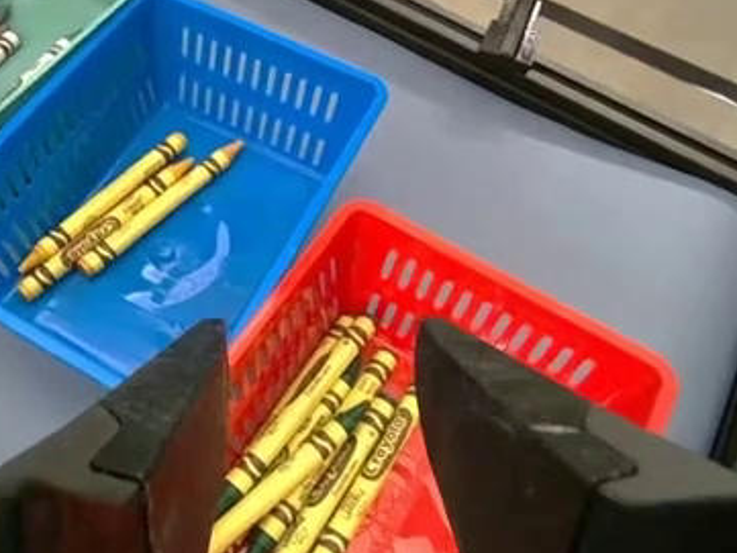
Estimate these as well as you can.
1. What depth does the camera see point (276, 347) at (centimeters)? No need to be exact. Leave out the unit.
22
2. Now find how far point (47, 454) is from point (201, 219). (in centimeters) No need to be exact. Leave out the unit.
22
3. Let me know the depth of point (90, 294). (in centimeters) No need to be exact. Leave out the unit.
25
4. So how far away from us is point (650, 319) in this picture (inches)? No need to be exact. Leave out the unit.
12
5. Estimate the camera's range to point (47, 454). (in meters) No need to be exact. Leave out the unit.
0.06
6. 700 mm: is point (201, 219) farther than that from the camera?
no
